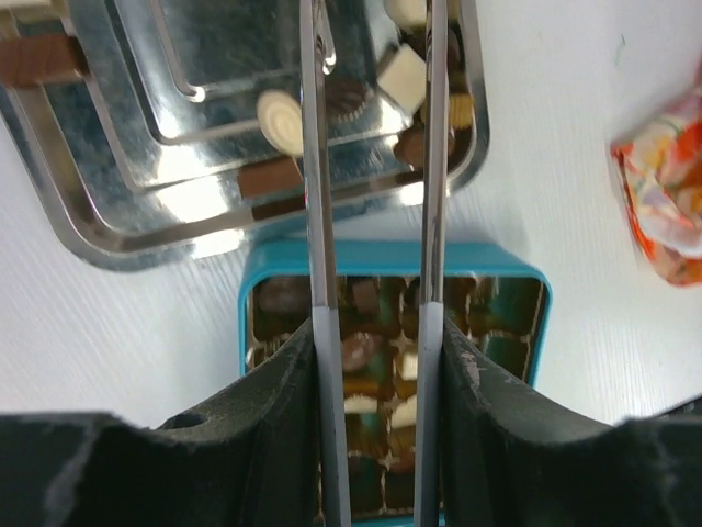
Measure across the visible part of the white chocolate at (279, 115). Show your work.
Physical size ≈ 3.4 cm
Edges: (278, 90), (281, 152)
Apparent size = √((281 - 278)² + (152 - 90)²) = 62 px
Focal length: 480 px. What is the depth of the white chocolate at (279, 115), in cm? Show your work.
Depth = focal length · physical size / apparent size = 480 · 3.4 / 62 = 26.3 cm
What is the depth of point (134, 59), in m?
0.251
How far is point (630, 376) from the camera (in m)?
0.399
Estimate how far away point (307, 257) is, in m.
0.258
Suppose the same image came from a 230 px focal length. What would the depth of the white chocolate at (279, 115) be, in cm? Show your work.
Depth = focal length · physical size / apparent size = 230 · 3.4 / 62 = 12.6 cm
